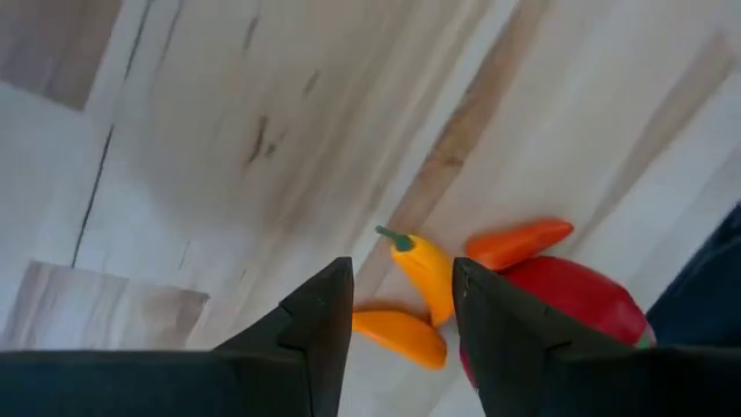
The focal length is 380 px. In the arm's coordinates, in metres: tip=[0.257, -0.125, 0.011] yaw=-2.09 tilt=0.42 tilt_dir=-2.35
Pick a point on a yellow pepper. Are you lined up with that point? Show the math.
Yellow pepper: pixel (425, 276)
Where the gripper would land: (374, 239)
Gap right in the picture: about 0.015 m
Gap up in the picture: about -0.011 m
Picture right, in the arm's axes = (cos(yaw), sin(yaw)) = (cos(-2.09), sin(-2.09)) = (-0.496, -0.868)
Picture up, in the arm's axes = (-sin(yaw), cos(yaw)) = (0.868, -0.496)
Move = gap right * picture right + gap up * picture up = 0.015 * (-0.496, -0.868) + (-0.011) * (0.868, -0.496) = (-0.017, -0.008) m
Target = tip + move = (0.257, -0.125) + (-0.017, -0.008) = (0.240, -0.133) m
Distance to move = sqrt((-0.017)^2 + (-0.008)^2) = 0.019 m
Lined up (within 0.02 m)? 0.019 < 0.02, so yes
